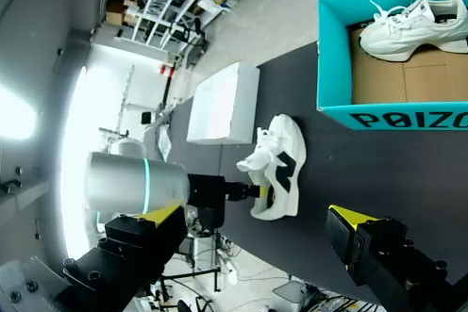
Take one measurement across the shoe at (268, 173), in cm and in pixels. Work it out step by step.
Physical size ≈ 28.3 cm
Edge pixels: (262, 218), (278, 115)
Size in pixels = sqrt((278 - 262)^2 + (218 - 115)^2) = 104 px
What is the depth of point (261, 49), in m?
2.093
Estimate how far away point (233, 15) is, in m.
2.848
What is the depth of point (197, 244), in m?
1.829
